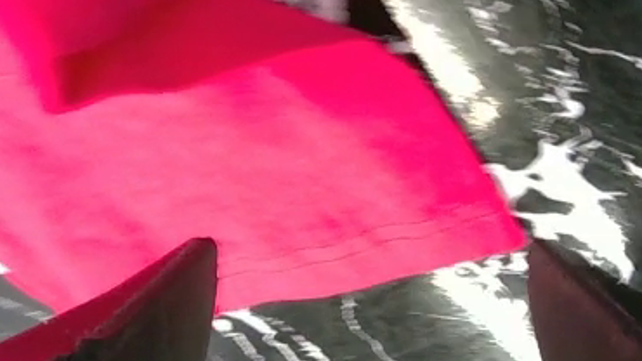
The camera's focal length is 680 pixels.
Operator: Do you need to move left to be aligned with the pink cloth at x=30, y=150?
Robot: Yes.
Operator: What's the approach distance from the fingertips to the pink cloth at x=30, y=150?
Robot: 6.1 cm.
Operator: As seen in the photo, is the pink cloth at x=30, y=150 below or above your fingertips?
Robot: Above.
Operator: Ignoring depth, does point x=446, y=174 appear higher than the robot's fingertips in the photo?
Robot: Yes.
